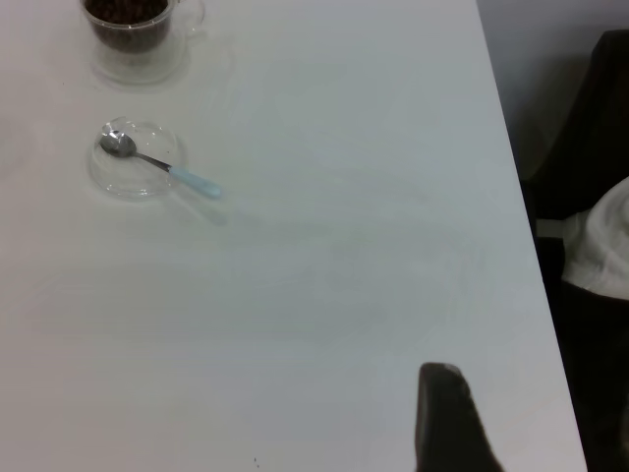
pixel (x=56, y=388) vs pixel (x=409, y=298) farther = Pixel (x=409, y=298).
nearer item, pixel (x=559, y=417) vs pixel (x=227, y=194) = Pixel (x=559, y=417).
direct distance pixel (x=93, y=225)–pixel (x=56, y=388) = 5.6 inches.
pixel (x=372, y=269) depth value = 20.6 inches.
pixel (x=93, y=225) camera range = 20.3 inches.
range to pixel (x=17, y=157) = 21.3 inches.
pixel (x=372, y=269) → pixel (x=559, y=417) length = 7.4 inches.
